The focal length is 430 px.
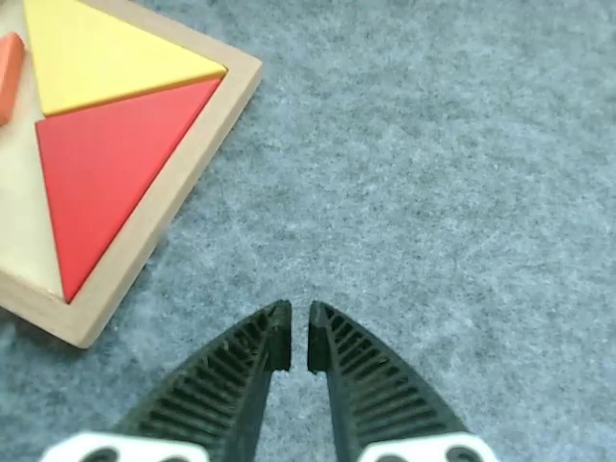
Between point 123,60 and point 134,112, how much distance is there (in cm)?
2.3

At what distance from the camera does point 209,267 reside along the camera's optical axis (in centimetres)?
15.3

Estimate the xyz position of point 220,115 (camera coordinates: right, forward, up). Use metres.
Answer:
(-0.037, 0.161, 0.043)

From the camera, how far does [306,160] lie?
16.8cm

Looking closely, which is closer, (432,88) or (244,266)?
(244,266)

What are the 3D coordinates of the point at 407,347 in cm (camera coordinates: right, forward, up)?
(3.0, 14.9, -4.0)

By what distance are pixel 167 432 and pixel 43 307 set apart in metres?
0.084

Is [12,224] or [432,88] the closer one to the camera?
[12,224]

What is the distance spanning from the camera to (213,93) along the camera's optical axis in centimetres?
16.4

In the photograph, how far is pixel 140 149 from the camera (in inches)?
6.07

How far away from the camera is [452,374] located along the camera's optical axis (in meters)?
0.147

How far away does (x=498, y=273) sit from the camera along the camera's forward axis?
6.23 inches

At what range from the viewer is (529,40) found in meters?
0.193

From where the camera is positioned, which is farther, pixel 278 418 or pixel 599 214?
pixel 599 214

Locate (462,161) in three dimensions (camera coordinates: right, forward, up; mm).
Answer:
(57, 172, 28)

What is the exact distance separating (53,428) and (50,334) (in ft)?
0.096

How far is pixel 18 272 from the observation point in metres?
0.144

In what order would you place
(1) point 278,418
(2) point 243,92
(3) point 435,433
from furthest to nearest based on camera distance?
(2) point 243,92 > (1) point 278,418 > (3) point 435,433

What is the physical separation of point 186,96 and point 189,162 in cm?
2.7

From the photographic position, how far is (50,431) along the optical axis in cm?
13.4

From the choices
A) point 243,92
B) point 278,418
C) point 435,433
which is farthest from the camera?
point 243,92
